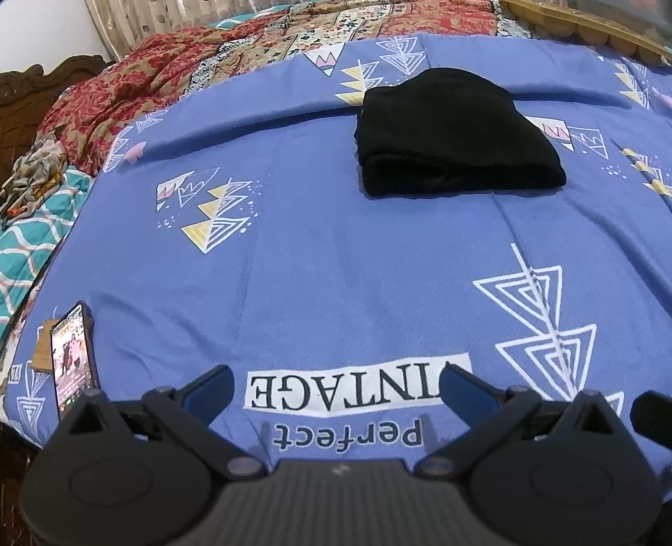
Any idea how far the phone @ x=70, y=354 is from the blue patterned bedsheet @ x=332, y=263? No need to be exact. About 32 cm.
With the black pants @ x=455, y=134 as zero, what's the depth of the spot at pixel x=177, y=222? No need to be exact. About 8 cm.
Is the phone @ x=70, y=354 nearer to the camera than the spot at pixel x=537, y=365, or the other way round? The spot at pixel x=537, y=365.
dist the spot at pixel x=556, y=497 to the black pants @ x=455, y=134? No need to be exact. About 33 cm.
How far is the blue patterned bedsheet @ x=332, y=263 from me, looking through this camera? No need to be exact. About 28 cm.
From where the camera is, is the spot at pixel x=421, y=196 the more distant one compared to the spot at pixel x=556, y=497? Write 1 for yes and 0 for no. 1
